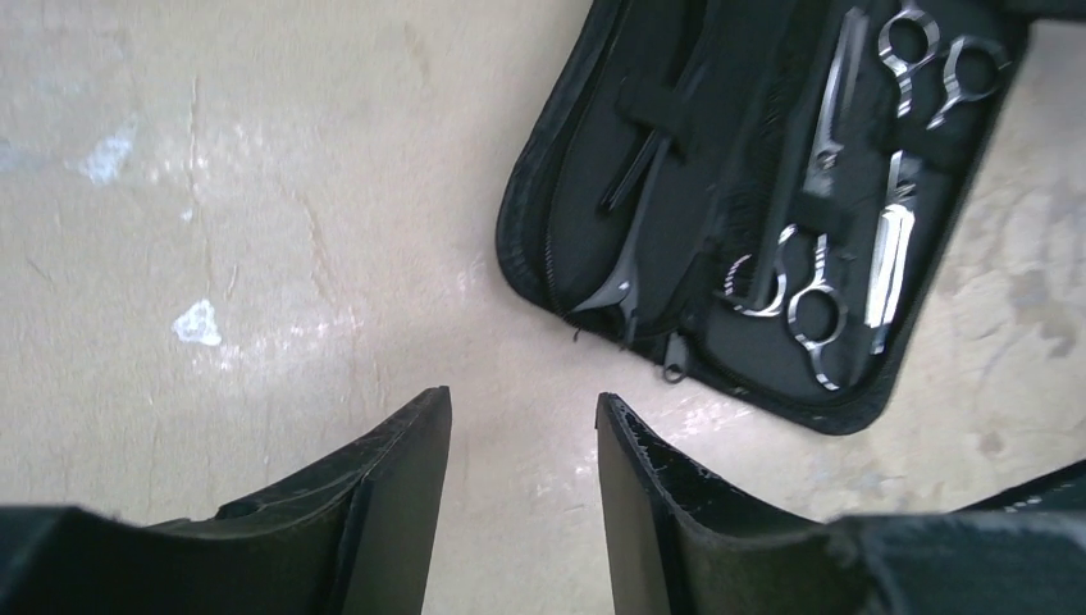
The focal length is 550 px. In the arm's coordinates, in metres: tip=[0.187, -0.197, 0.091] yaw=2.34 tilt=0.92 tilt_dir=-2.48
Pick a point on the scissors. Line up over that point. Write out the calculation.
Scissors: at (899, 218)
Going straight down, the gripper lands at: (504, 385)
Offset right in the image ≈ 0.173 m
Offset up in the image ≈ 0.073 m
Image right, in the arm's axes = (cos(yaw), sin(yaw)) = (cos(2.34), sin(2.34)) = (-0.696, 0.718)
Image up, in the arm's axes = (-sin(yaw), cos(yaw)) = (-0.718, -0.696)
Move = offset right × image right + offset up × image up = 0.173 × (-0.696, 0.718) + 0.073 × (-0.718, -0.696) = (-0.173, 0.073) m
New position = tip + move = (0.187, -0.197) + (-0.173, 0.073) = (0.014, -0.124) m
Distance to move = √((-0.173)² + 0.073²) = 0.188 m
Already lined up (within 0.02 m)? 0.188 ≥ 0.02, so no
